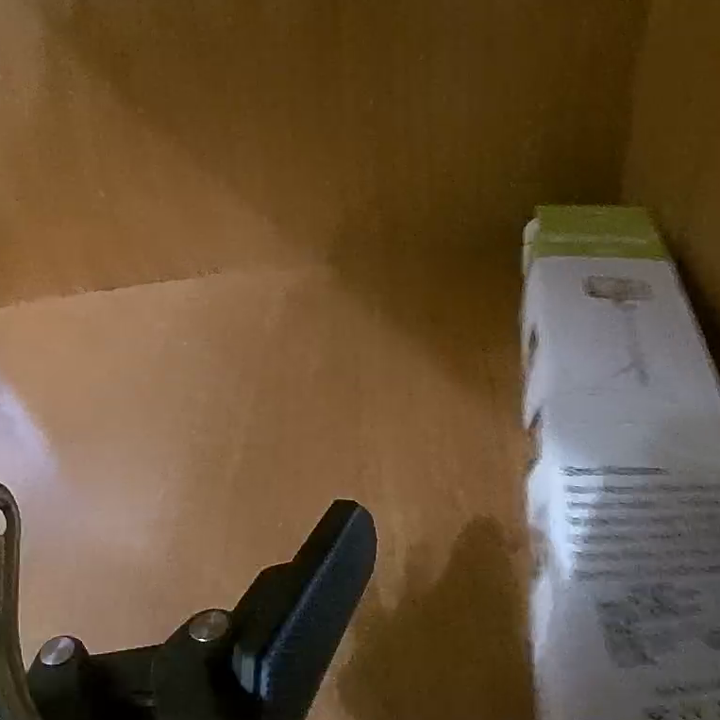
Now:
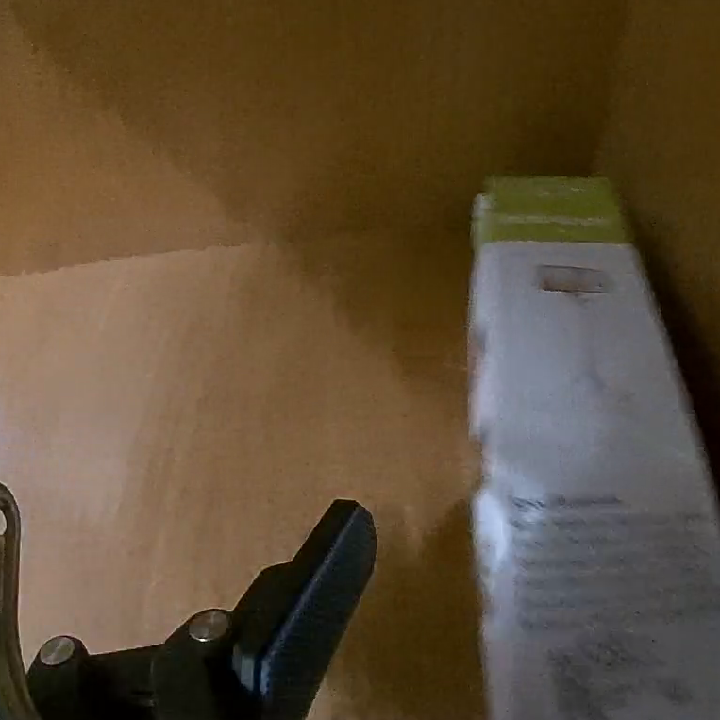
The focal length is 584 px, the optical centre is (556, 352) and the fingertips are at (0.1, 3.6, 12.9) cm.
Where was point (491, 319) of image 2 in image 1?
[542, 319]
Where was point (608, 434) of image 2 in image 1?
[651, 416]
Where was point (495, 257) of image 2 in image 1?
[546, 269]
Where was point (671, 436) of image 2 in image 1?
[709, 420]
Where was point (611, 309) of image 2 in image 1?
[652, 313]
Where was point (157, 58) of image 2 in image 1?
[208, 87]
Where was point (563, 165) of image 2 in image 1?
[600, 191]
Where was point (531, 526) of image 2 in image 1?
[581, 490]
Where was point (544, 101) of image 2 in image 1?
[576, 128]
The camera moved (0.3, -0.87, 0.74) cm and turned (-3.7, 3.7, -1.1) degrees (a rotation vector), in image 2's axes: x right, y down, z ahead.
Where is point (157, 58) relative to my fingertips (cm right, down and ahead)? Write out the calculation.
Match in image 1: (208, 87)
Lens distortion: too large to triangulate
Depth by eye ≈ 17.0 cm
Right of the camera ≈ -16.0 cm
Down from the camera ≈ -11.8 cm
Offset = (right, down, depth) - fingertips = (-16.0, -11.8, 17.0) - (0.1, 3.6, 12.9) = (-16.1, -15.4, 4.1) cm
Is that point where the fingertips would close? no
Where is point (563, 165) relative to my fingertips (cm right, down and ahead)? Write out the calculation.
Match in image 1: (600, 191)
Lens distortion: too large to triangulate
Depth by eye ≈ 26.3 cm
Right of the camera ≈ 0.3 cm
Down from the camera ≈ -8.7 cm
Offset = (right, down, depth) - fingertips = (0.3, -8.7, 26.3) - (0.1, 3.6, 12.9) = (0.2, -12.3, 13.4) cm
Is that point where the fingertips would close? no
